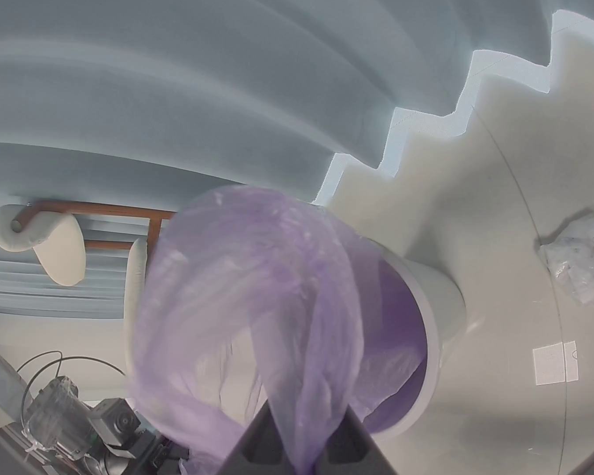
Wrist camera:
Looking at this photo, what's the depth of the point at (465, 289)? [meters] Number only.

0.315

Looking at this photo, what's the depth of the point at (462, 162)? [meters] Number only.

0.341

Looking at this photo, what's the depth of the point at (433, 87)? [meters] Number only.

0.287

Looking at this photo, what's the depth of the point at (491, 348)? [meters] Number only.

0.262

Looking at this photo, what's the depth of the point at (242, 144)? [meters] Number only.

0.447

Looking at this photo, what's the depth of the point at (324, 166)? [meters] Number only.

0.577

